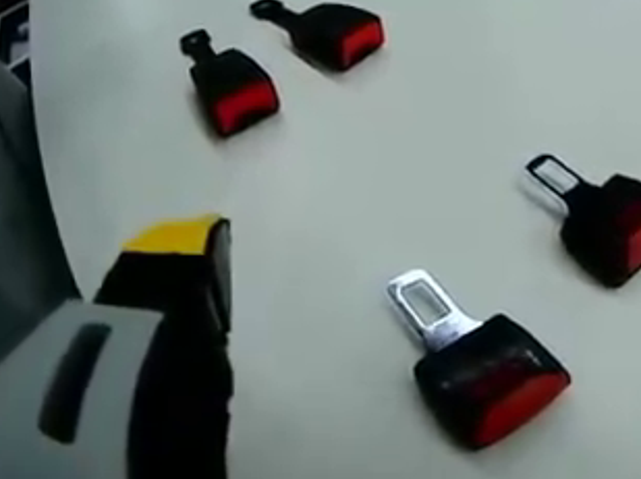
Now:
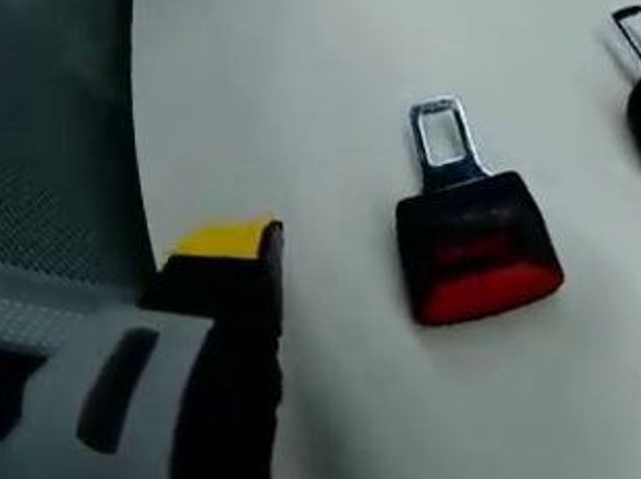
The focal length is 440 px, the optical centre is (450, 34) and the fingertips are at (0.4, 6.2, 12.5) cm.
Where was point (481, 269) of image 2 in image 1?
[508, 391]
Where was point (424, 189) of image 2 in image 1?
[428, 350]
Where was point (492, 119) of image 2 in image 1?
[455, 277]
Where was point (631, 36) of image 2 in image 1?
[548, 181]
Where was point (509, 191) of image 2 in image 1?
[504, 328]
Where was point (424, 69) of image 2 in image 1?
[377, 247]
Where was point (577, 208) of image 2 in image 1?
[551, 326]
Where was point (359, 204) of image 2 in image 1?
[377, 379]
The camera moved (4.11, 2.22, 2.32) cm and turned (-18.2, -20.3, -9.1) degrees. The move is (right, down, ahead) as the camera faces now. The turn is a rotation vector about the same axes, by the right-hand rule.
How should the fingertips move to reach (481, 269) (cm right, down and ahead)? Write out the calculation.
In image 1: (508, 391)
Lens distortion: large, but it has little effect on this depth
Without the rotation = (508, 391) rotated by (18.2, 20.3, 9.1) degrees = (611, 236)
Parallax in x = 611 − 481 = 130 px
Pixels from centre = 611 − 450 = 161 px
Depth = (focal length × move right − pixels from centre × move ahead) / parallax = (440 × 4.11 − 161 × 2.32) / 130 = (1808.4 − 373.52) / 130 = 1434.88 / 130 = 11.0 cm
Right of the camera ≈ 0.9 cm
Down from the camera ≈ 6.5 cm
Offset = (right, down, depth) − fingertips = (0.9, 6.5, 11.0) − (0.4, 6.2, 12.5) = (0.5, 0.3, -1.5) cm
Between the fingers? yes
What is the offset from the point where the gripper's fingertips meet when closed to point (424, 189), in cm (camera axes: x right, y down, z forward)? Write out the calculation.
In image 1: (428, 350)
Lens distortion: too large to triangulate
Depth ≈ 15.4 cm
Right of the camera ≈ -1.0 cm
Down from the camera ≈ 5.7 cm
Offset = (right, down, depth) − fingertips = (-1.0, 5.7, 15.4) − (0.4, 6.2, 12.5) = (-1.4, -0.5, 2.9) cm
Between the fingers? no
